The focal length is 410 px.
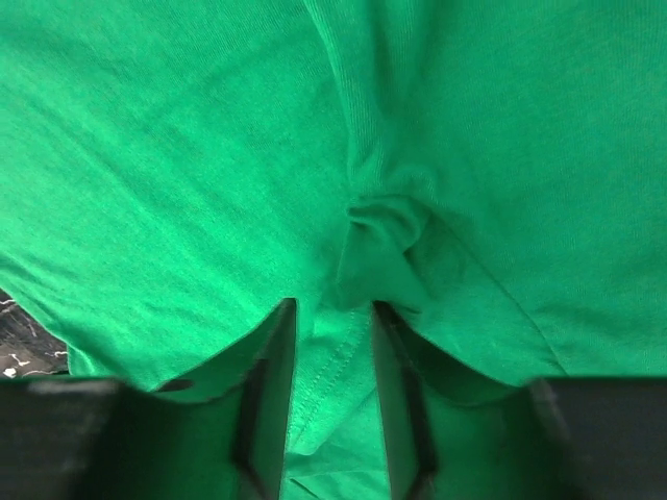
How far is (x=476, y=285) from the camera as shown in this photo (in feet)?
0.507

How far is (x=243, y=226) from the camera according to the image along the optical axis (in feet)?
0.517

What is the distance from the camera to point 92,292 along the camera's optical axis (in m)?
0.201

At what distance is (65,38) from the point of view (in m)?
0.131

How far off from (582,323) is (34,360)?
0.984ft

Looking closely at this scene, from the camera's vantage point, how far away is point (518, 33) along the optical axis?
10.4cm

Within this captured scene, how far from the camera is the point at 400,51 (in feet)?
0.366

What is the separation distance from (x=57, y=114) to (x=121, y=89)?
0.032 metres

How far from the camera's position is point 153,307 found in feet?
0.642

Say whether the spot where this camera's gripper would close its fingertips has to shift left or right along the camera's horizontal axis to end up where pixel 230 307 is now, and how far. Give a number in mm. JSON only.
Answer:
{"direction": "left", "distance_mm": 46}

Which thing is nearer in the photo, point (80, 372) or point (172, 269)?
point (172, 269)

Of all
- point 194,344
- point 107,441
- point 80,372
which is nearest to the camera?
point 107,441

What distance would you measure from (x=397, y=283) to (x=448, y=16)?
0.086 meters

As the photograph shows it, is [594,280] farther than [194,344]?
No

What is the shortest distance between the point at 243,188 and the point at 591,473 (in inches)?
5.35

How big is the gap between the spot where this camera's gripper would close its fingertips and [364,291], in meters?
0.014

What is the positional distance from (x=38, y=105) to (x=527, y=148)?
171 mm

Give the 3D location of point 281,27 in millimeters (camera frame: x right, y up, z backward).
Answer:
(-16, 64, -115)

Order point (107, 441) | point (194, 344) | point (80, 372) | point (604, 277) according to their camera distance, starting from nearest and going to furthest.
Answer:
point (107, 441), point (604, 277), point (194, 344), point (80, 372)

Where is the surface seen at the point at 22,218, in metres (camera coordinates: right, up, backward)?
(-0.143, 0.016, -0.183)

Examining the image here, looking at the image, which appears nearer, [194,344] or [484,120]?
[484,120]

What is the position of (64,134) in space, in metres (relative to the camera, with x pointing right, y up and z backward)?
(-0.104, 0.045, -0.153)

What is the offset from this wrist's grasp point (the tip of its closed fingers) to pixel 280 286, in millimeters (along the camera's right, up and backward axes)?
(-22, 6, -21)

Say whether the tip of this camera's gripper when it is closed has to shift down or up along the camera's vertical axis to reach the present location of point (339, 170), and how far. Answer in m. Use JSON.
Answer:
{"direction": "up", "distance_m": 0.048}

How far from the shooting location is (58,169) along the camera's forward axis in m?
0.163

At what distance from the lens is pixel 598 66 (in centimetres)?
10.6

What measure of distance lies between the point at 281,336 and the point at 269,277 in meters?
0.067
